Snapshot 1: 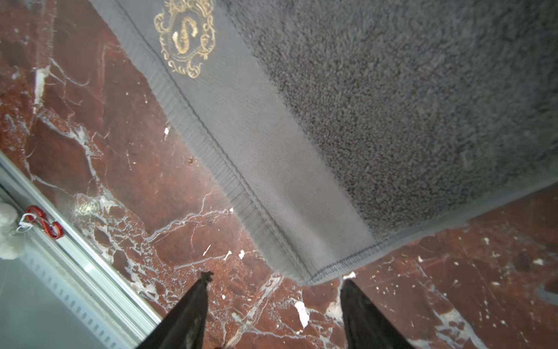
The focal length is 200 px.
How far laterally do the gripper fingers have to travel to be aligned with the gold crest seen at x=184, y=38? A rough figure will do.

6cm left

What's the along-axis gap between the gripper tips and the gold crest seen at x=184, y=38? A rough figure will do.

10cm

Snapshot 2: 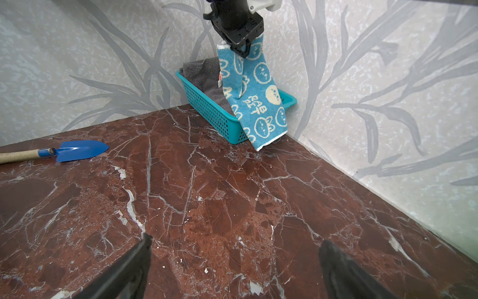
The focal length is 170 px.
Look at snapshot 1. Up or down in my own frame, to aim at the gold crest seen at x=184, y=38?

up

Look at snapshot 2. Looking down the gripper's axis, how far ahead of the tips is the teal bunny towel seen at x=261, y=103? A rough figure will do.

36cm

